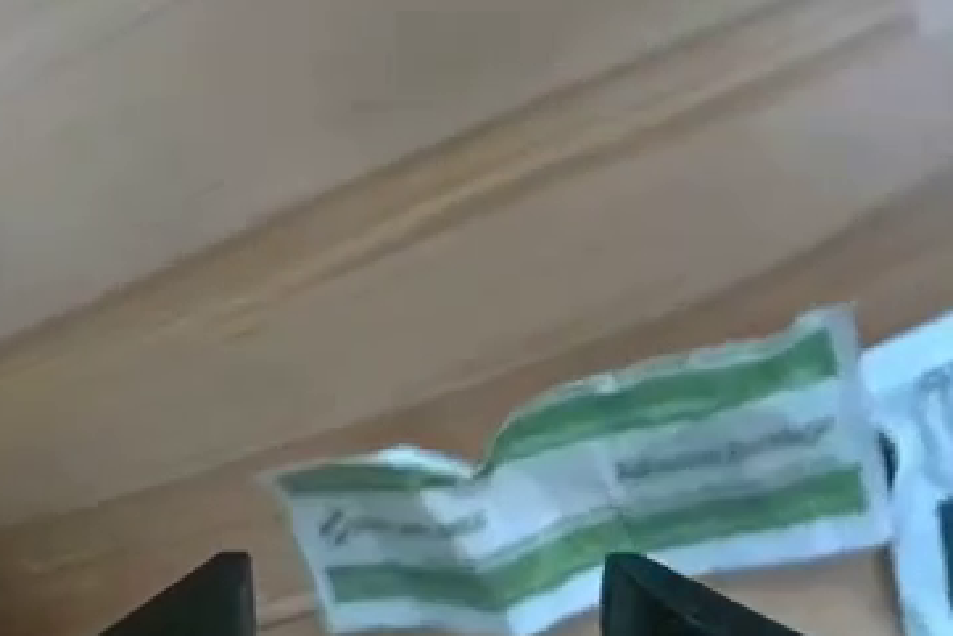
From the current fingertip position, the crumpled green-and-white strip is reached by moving 0.9 inches right, 0.3 inches up and 0.6 inches forward.
